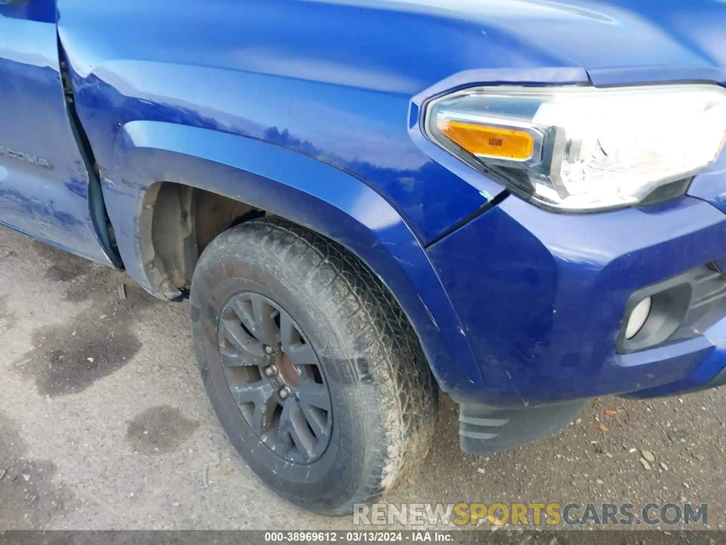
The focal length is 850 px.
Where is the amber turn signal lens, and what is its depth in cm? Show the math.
Position in the image: (489, 139)
Edge pixels: (438, 128), (534, 150)
Size in the image = sqrt((534 - 438)**2 + (150 - 128)**2) = 98 px
True size ~ 15.7 cm
Depth = focal length * true size / size in the image = 850 * 15.7 / 98 = 136.2 cm
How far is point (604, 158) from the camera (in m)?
1.346
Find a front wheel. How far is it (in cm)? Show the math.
Position in the image: (308, 366)
Edge pixels: (232, 229), (380, 495)
Size in the image = sqrt((380 - 232)**2 + (495 - 229)**2) = 304 px
True size ~ 62.4 cm
Depth = focal length * true size / size in the image = 850 * 62.4 / 304 = 174.5 cm
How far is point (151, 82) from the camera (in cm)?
164.3
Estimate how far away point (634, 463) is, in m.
2.061
